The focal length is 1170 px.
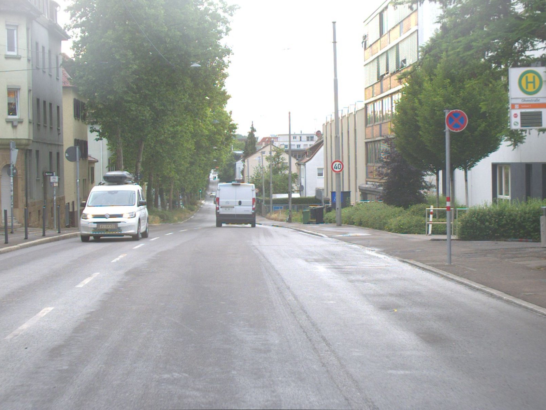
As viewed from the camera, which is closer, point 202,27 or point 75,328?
point 75,328

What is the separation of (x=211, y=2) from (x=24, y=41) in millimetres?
10583

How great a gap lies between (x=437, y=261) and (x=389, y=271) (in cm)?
281

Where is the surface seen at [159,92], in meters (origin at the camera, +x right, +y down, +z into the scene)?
(-5.89, -5.75, 60.37)

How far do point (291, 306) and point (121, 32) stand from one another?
1747 inches

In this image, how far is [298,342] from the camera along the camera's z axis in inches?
458

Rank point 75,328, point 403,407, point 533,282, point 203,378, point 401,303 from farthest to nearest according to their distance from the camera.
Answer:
1. point 533,282
2. point 401,303
3. point 75,328
4. point 203,378
5. point 403,407

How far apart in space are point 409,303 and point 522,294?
1.98 meters

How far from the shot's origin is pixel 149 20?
58625mm

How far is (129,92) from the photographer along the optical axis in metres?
59.6

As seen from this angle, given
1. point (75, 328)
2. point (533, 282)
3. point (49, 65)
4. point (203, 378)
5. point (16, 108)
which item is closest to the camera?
point (203, 378)

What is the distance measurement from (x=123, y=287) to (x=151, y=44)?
42138 millimetres

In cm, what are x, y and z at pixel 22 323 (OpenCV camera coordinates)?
(-293, 138, 1367)

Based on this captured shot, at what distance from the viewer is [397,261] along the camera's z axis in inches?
999

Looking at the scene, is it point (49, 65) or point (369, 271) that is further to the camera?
point (49, 65)

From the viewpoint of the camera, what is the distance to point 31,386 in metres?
8.94

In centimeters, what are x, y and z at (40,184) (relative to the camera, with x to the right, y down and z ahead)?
(-1286, -114, 6431)

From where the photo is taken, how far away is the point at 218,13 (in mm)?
63582

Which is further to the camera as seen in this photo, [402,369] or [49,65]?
[49,65]

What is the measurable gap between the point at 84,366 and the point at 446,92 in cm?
3438

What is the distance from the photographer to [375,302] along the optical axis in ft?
52.1

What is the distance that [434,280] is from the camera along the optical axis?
2001cm

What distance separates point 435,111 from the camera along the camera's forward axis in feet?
141
